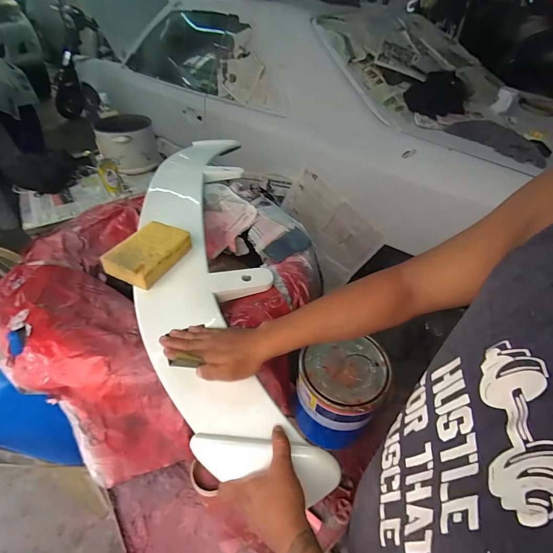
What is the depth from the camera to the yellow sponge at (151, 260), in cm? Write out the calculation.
Edges: (118, 279), (174, 226)
Actual span across the line of sight ~ 16.0 cm
Apparent span = sqrt((174 - 118)**2 + (279 - 226)**2) = 77 px
Focal length ~ 310 px
Distance = focal length * actual span / apparent span = 310 * 16.0 / 77 = 64.4 cm
